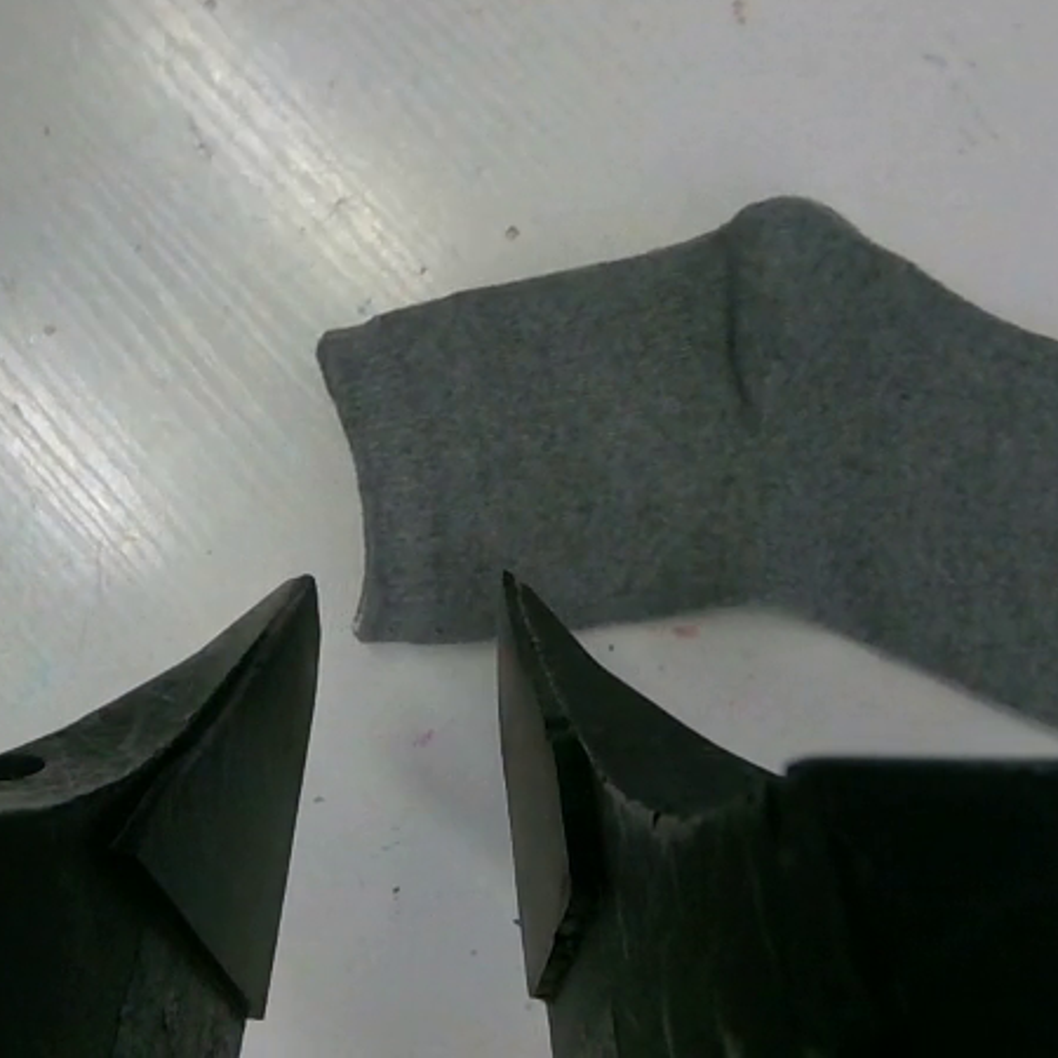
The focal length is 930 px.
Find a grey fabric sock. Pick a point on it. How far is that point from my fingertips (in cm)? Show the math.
Where the fingertips would meet: pixel (404, 603), depth ≈ 14.9 cm
Grey fabric sock: pixel (751, 412), depth ≈ 22.3 cm
Ahead = object depth − fingertip depth = 22.3 − 14.9 = 7.4 cm
Right of the fingertips ≈ 8.1 cm
Down from the fingertips ≈ -3.7 cm
Straight-line distance = √(ahead² + right² + down²) = √(7.4² + 8.1² + (-3.7)²) = 11.6 cm
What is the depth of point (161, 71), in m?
0.215
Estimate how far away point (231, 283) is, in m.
0.217
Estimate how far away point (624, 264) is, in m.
0.221
